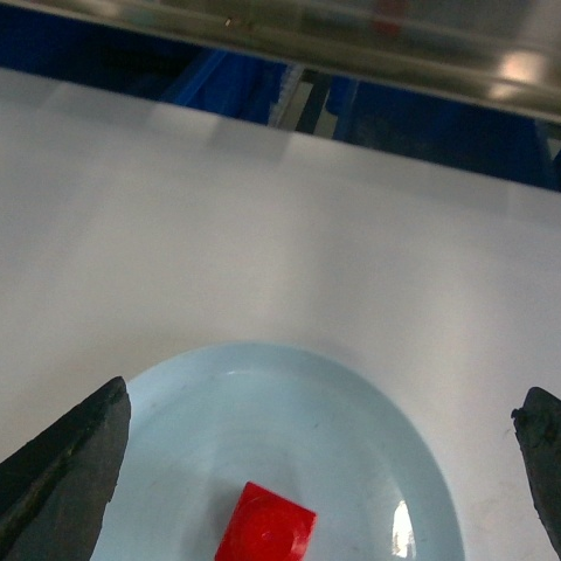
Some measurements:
Q: How would you describe where the pale blue plate at 228,415 is, relative to the fingers, on all three gripper axes, in inches? Positive means right and up and forward.
A: (-1.5, -4.1, +3.8)
Q: What advance is still needed to bring the fingertips level with the red block at 269,528, in inches?
A: 1.0
Q: Please say whether the red block at 269,528 lies to the right of the robot's hand.
A: No
